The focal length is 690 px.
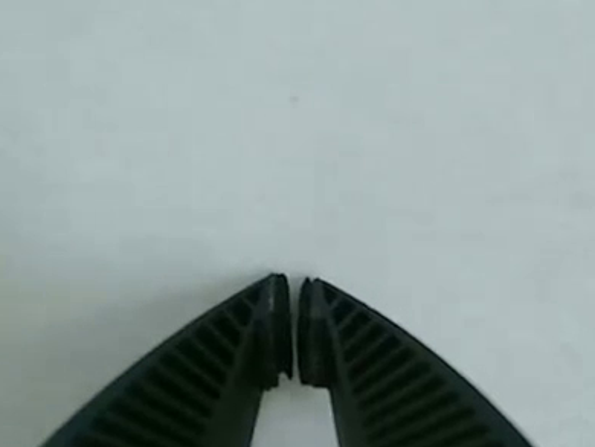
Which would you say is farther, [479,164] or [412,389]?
[479,164]

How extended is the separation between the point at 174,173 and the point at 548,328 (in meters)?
0.088

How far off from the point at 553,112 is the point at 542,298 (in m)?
0.041

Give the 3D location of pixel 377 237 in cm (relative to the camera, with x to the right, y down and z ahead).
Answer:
(1.7, 0.3, 14.4)

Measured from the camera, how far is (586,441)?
156 mm

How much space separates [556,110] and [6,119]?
0.110 m

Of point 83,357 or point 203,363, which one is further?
point 83,357

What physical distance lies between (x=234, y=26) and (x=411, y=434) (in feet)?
0.276

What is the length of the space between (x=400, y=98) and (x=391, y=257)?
33 millimetres

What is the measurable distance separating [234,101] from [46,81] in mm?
35

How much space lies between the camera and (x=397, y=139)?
0.462 feet

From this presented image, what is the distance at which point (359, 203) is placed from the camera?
0.466ft

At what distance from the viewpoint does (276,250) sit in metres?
0.142

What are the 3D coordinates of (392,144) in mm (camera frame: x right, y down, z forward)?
(20, -16, 141)

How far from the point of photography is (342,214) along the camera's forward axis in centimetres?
14.2

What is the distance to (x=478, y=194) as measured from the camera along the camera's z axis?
0.144 m

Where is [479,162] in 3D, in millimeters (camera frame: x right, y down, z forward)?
(39, -13, 143)

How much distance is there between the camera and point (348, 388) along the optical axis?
98 mm

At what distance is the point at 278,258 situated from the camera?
14.2cm

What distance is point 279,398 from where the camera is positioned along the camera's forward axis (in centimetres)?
14.8

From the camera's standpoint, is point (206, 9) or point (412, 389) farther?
point (206, 9)
